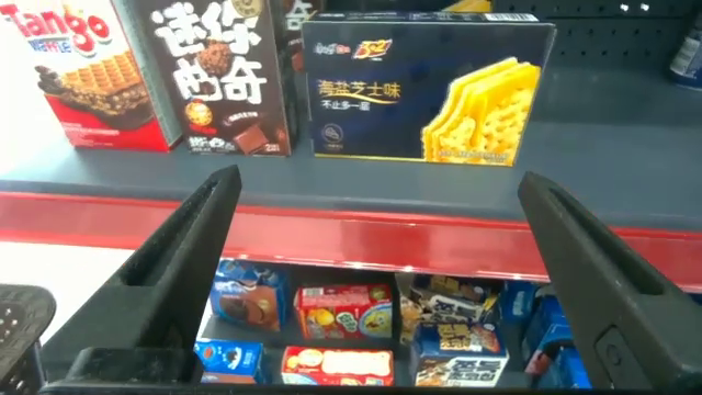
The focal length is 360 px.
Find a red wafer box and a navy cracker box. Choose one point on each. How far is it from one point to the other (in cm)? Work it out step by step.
Red wafer box: at (82, 71), depth ~ 26.2 cm
Navy cracker box: at (428, 93), depth ~ 25.1 cm
Gap across the image ~ 25.2 cm
Depth gap = 26.2 - 25.1 = 1.1 cm
Total distance = sqrt(gap across the image**2 + depth gap**2) = sqrt(25.2**2 + 1.1**2) = 25.2 cm
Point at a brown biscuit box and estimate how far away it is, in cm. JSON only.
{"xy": [219, 71], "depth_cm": 25.1}
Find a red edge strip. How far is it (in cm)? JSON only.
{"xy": [362, 236], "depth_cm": 24.7}
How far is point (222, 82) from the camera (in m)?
0.257
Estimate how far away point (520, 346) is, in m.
0.572
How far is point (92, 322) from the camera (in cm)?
6.8
